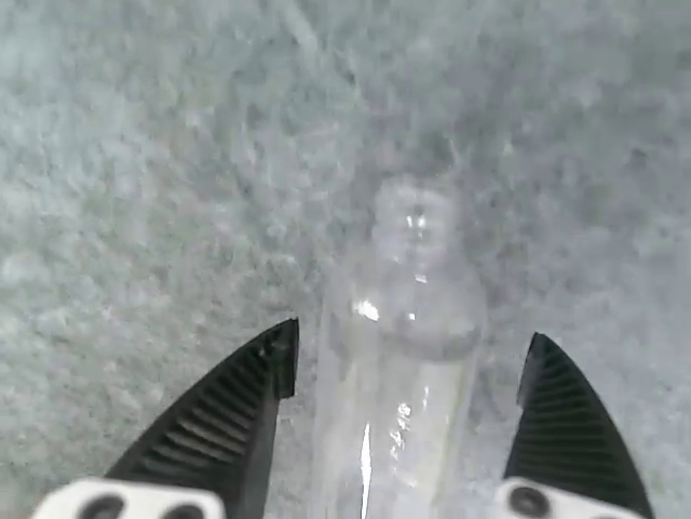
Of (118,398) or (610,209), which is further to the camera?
(118,398)

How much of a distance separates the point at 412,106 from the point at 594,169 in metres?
0.051

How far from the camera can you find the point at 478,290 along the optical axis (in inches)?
5.72

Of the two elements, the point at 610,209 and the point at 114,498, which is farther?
the point at 610,209

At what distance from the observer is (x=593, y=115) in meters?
0.124

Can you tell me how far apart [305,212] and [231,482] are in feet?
0.250

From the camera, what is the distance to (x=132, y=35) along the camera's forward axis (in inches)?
4.78

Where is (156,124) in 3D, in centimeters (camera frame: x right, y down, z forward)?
(-5.3, -3.6, 13.0)

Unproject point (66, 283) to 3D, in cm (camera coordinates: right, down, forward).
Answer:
(-9.0, 0.7, 15.2)

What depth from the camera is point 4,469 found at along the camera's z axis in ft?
0.613

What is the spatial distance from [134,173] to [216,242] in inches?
1.14

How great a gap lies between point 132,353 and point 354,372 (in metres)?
0.074

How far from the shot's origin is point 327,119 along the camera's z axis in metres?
0.127

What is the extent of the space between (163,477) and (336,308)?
75mm

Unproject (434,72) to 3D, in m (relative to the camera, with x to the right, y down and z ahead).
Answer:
(0.020, -0.046, 0.121)

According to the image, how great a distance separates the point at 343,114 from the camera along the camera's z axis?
0.415 feet

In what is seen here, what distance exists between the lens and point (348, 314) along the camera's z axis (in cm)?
14.5

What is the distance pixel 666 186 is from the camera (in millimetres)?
131

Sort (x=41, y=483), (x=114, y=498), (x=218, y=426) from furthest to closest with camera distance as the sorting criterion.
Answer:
1. (x=41, y=483)
2. (x=218, y=426)
3. (x=114, y=498)

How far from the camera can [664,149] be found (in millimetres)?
127

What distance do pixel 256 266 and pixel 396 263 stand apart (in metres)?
0.042

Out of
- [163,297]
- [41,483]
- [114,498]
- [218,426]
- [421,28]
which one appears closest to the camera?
[114,498]

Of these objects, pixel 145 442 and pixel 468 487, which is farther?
pixel 468 487
